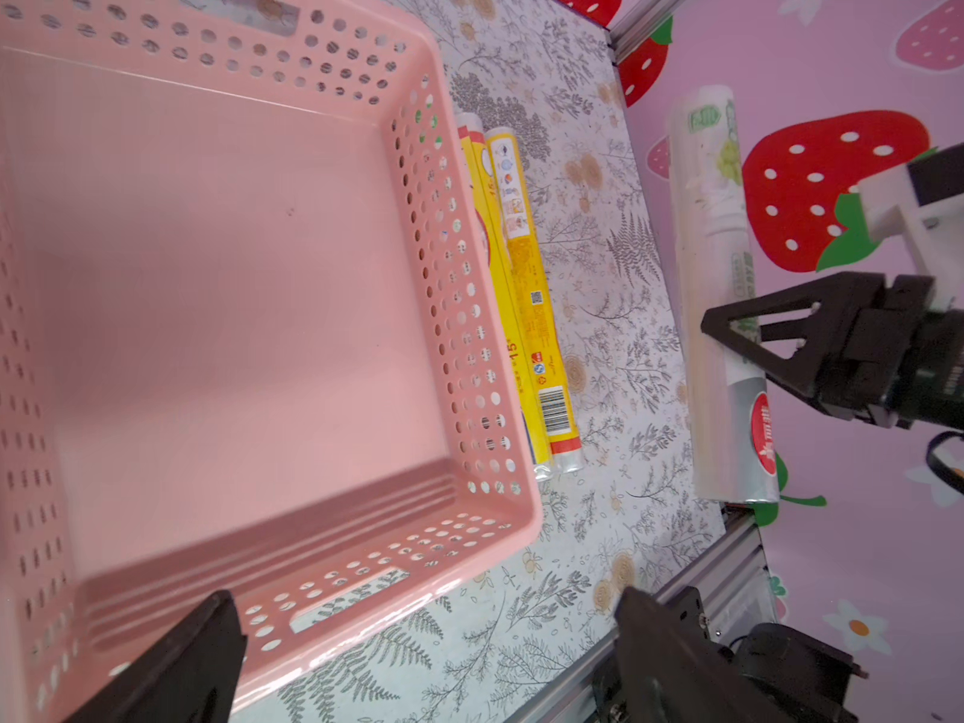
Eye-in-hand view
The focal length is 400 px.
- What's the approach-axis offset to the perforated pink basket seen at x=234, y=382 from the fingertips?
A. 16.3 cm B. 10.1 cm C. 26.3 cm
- A. 16.3 cm
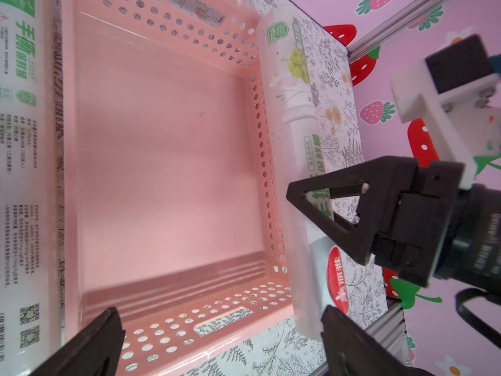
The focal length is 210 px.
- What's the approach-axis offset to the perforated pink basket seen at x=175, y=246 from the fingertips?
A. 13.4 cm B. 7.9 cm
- A. 13.4 cm
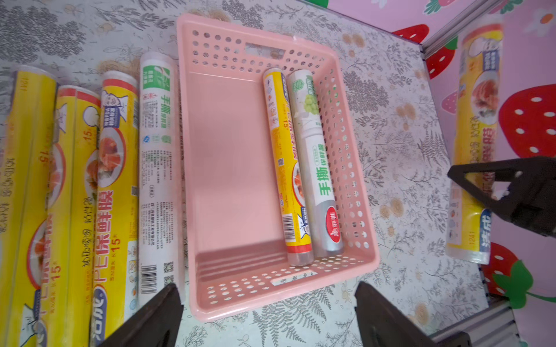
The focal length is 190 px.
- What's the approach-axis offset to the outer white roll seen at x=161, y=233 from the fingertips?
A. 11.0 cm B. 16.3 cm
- A. 11.0 cm
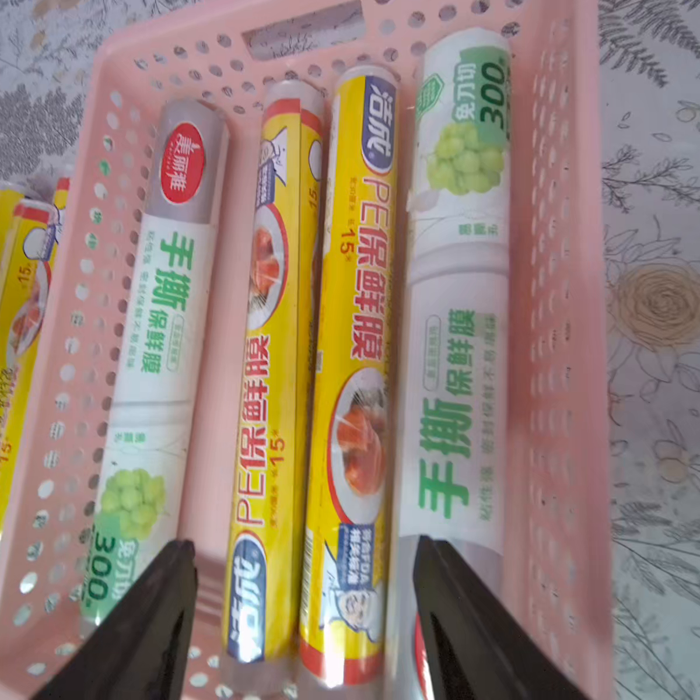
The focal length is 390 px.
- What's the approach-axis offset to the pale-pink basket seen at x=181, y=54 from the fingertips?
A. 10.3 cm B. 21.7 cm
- B. 21.7 cm
